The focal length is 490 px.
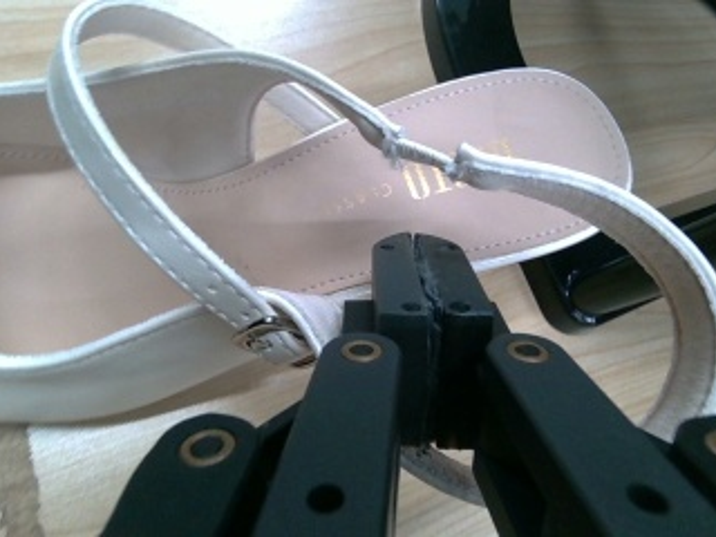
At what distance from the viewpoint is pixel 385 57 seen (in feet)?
0.670

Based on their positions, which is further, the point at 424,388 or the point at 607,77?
the point at 607,77

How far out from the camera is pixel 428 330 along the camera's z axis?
0.264 feet

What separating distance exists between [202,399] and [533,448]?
10.5 centimetres

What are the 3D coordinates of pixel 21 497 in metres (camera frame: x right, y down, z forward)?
(-0.083, 0.057, 0.120)

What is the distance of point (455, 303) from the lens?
0.085 m

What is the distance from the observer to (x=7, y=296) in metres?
0.132

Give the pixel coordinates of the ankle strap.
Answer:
(674,303)

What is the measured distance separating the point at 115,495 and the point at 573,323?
15.6cm

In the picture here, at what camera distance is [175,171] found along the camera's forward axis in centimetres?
15.1

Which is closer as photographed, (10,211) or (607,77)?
(10,211)

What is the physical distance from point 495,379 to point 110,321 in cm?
11.2

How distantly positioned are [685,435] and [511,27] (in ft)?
0.686

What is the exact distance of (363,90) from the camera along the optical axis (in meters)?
0.195

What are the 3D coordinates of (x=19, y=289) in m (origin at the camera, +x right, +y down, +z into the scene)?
(-0.094, 0.006, 0.134)

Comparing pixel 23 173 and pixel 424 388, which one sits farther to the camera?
pixel 23 173

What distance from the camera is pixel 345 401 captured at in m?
0.064

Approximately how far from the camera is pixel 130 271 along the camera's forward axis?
0.470 feet
